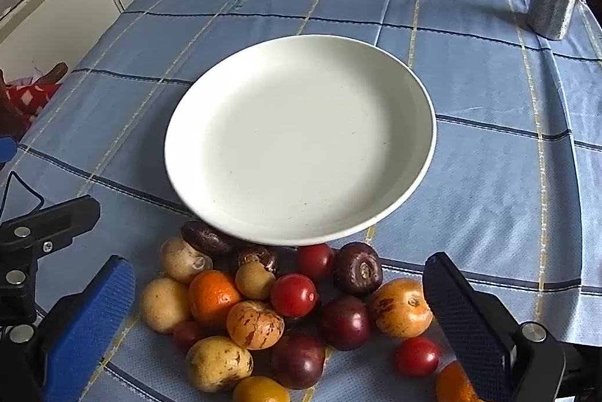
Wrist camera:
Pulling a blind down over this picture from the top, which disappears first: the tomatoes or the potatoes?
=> the tomatoes
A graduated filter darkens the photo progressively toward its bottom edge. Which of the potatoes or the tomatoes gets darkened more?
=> the potatoes
